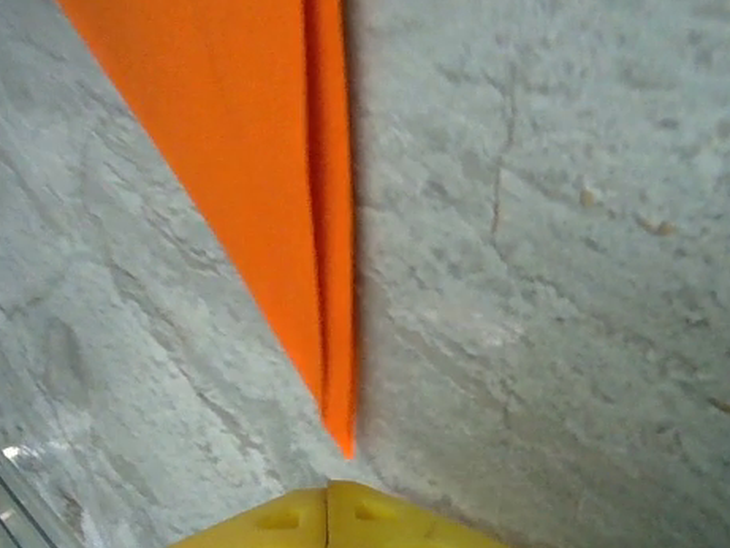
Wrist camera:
The depth at the point at <330, 439> is 4.3 in.
The depth at the point at <515, 450> is 3.4 in.
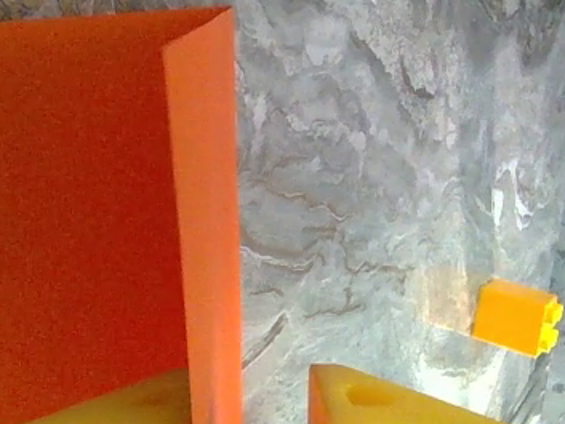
The depth at the point at <383, 15> is 8.4 in.
The depth at the point at <428, 53> is 9.9 in.
